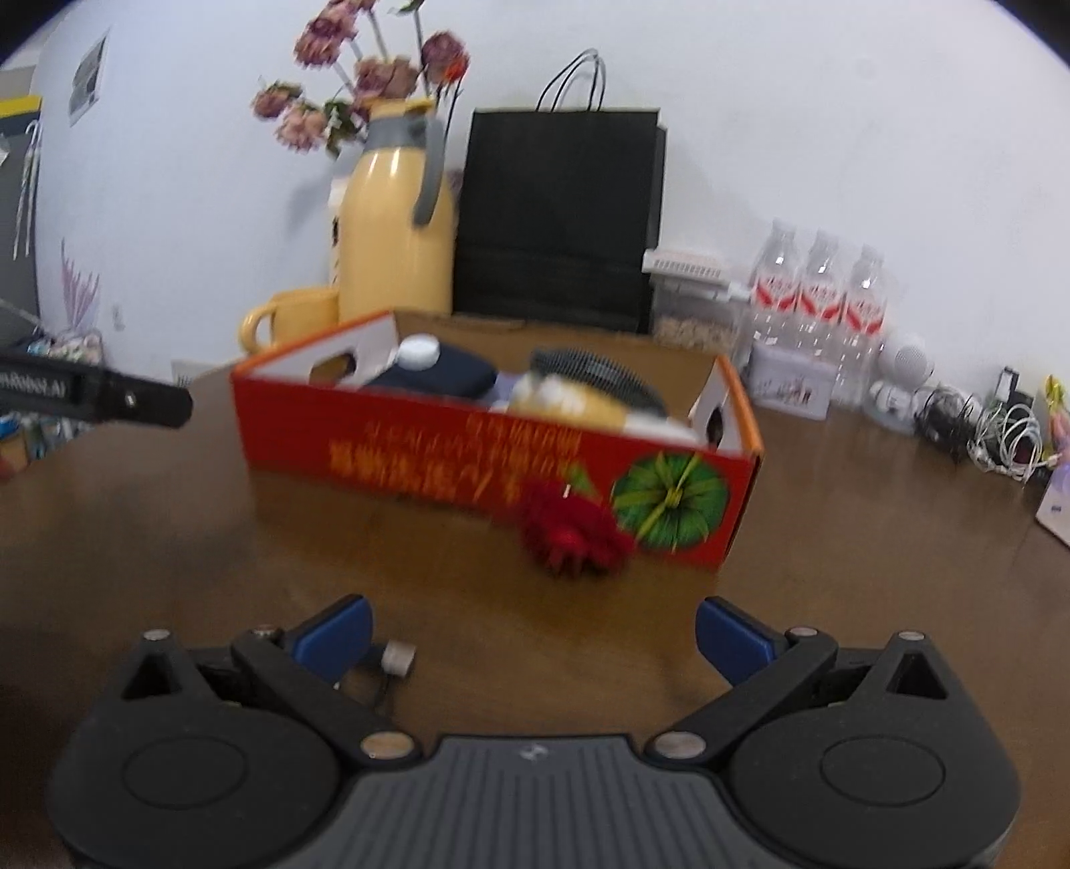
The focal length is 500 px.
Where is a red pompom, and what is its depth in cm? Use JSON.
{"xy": [570, 532], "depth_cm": 22.2}
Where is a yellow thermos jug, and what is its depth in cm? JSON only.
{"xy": [395, 218], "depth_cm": 46.5}
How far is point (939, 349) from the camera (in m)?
0.52
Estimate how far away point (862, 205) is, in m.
0.48
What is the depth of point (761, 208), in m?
0.54
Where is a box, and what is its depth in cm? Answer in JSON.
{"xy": [466, 454], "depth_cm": 25.9}
